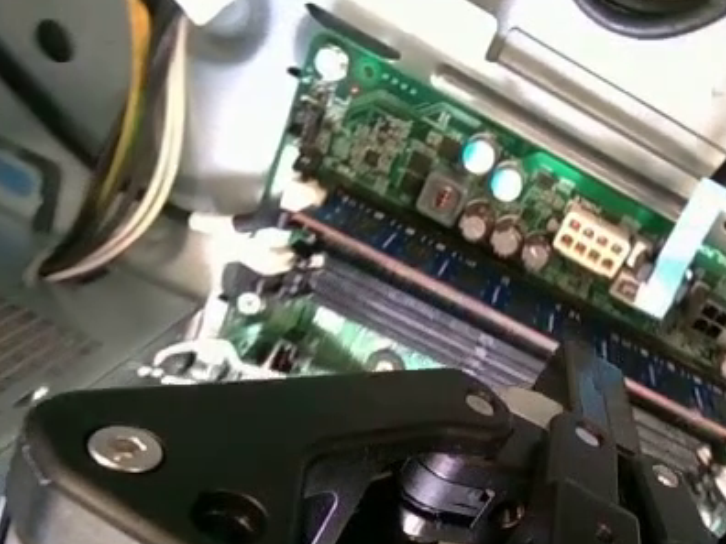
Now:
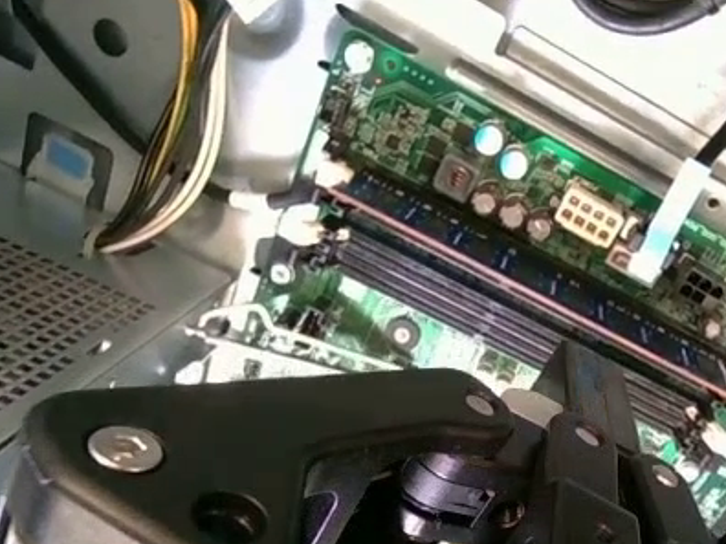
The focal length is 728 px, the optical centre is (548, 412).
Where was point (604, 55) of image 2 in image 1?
[607, 61]
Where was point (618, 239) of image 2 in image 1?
[624, 267]
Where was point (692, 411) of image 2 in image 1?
[704, 453]
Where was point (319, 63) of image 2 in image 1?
[289, 69]
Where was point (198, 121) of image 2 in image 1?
[154, 134]
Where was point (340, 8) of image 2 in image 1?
[310, 7]
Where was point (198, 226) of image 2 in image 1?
[157, 249]
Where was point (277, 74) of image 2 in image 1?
[243, 81]
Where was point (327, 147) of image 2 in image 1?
[297, 164]
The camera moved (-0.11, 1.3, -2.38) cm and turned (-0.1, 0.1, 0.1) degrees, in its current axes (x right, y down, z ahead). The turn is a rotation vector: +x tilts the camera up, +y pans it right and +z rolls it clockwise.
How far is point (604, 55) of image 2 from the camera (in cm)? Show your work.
Match in image 1: (607, 61)
Lens distortion: small
Corrected for the turn = (607, 61) rotated by (0.1, -0.1, -0.1) degrees = (605, 59)
Disparity in y = 59 - 55 = 4 px, too small to triangulate
Depth ~ 21.6 cm
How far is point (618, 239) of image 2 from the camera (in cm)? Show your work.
Match in image 1: (624, 267)
Lens distortion: small
Corrected for the turn = (624, 267) rotated by (0.1, -0.1, -0.1) degrees = (622, 266)
Disparity in y = 266 - 239 = 27 px
Pixels from centre = 266 - 412 = -146 px
Depth = (focal length * move down - pixels from centre * move ahead) / disparity = (728 * 1.3 - (-146) * (-2.38)) / 27 = (946.4 - 347.48) / 27 = 598.92 / 27 = 22.2 cm
